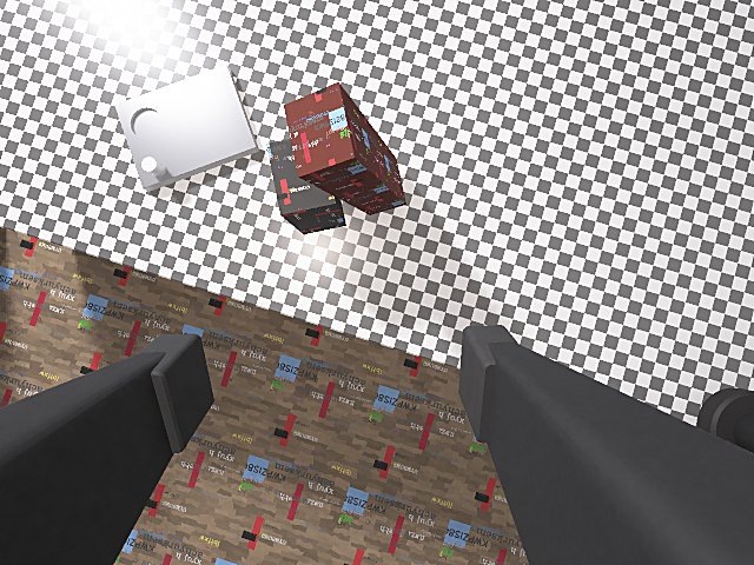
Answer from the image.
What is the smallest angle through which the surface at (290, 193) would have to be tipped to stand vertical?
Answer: approx. 90°
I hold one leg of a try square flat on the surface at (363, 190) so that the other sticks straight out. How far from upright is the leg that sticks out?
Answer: approx. 90°
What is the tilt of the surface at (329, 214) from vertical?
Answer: approx. 0°
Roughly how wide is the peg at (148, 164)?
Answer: approx. 0.017 metres
